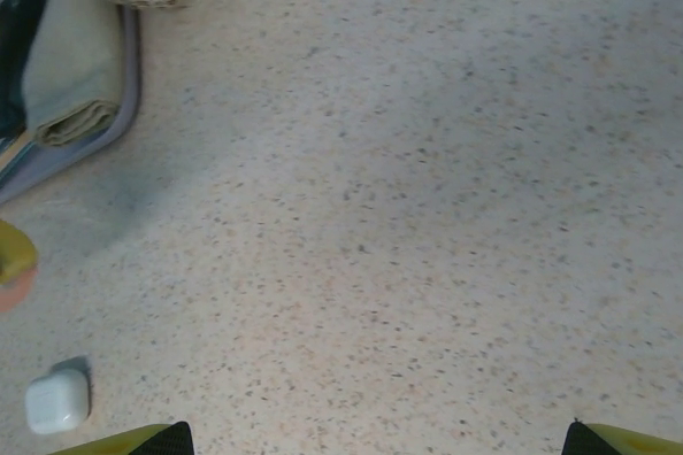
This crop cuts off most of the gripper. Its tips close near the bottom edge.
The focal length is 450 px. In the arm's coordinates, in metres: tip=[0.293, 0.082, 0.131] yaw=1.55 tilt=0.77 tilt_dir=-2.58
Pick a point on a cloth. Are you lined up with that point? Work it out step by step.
Cloth: pixel (75, 66)
Where the gripper would land, going straight down: (503, 396)
Gap right in the picture ≈ -0.291 m
Gap up in the picture ≈ 0.231 m
Picture right, in the arm's axes = (cos(yaw), sin(yaw)) = (cos(1.55), sin(1.55)) = (0.021, 1.000)
Picture up, in the arm's axes = (-sin(yaw), cos(yaw)) = (-1.000, 0.021)
Move = gap right × picture right + gap up × picture up = -0.291 × (0.021, 1.000) + 0.231 × (-1.000, 0.021) = (-0.237, -0.286) m
Target = tip + move = (0.293, 0.082) + (-0.237, -0.286) = (0.056, -0.204) m
Length of the move = √((-0.237)² + (-0.286)²) = 0.371 m
Lined up (within 0.02 m)? 0.371 ≥ 0.02, so no
